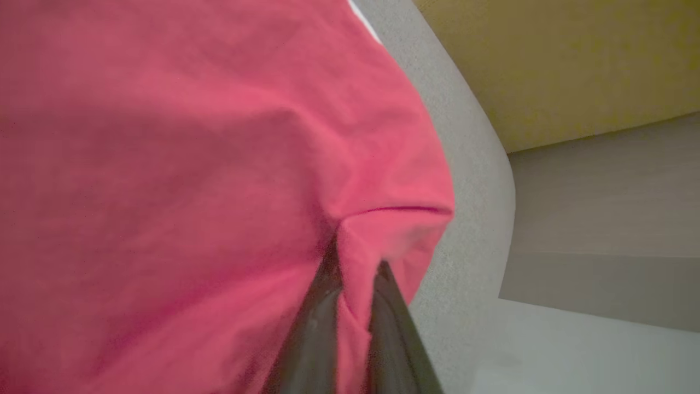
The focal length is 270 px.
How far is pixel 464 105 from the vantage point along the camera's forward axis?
319 millimetres

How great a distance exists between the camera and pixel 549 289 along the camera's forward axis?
448 mm

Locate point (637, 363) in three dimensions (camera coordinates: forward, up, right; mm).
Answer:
(398, -228, 454)

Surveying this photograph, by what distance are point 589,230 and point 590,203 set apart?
4.0 cm

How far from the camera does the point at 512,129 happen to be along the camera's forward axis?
0.407m

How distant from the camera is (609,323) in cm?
45.0

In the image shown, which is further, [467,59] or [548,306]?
[548,306]

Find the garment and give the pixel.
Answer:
(191, 164)

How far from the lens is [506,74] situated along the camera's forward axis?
339 mm

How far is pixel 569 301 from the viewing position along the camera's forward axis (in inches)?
18.20

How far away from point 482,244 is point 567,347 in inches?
14.13

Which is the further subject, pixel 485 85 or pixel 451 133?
pixel 485 85

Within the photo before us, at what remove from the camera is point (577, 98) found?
0.325 m

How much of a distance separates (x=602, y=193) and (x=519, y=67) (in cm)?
20.1

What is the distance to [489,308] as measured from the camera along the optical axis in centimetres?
30.5

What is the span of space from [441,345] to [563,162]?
36.0 cm

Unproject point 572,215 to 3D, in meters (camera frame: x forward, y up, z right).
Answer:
(0.365, 0.005, 0.307)

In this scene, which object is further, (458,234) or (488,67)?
(488,67)
